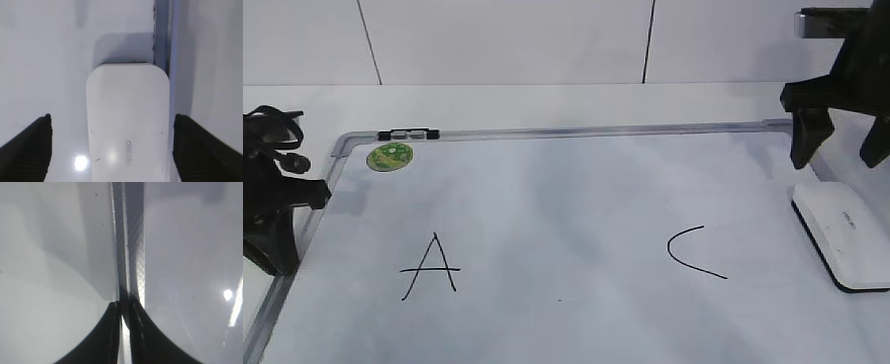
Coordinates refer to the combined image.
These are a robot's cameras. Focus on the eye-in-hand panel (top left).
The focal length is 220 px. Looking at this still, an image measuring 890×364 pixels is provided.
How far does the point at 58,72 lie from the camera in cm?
18.3

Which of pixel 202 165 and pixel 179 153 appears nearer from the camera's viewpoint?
pixel 202 165

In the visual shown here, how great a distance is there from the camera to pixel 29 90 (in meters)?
0.188

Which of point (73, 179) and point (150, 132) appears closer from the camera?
point (150, 132)

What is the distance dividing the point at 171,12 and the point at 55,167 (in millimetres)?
177

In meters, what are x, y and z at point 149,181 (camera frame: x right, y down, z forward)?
(0.023, 0.074, 0.187)

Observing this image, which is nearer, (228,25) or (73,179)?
(228,25)

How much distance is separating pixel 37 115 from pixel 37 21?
82 mm

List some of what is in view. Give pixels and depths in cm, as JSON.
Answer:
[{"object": "small grey marking", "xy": [128, 144], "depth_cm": 17.4}, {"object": "eraser", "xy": [127, 133], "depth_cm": 17.1}]

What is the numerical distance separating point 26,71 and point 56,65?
0.026m

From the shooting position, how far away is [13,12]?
0.542 feet

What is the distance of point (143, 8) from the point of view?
167 millimetres

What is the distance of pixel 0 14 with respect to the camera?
0.543 ft

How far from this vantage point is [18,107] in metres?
0.194

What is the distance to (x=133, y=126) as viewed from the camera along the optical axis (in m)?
0.169

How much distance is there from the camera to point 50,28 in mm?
170

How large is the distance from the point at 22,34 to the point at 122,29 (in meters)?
0.078

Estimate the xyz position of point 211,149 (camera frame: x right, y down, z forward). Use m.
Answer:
(0.034, 0.022, 0.087)
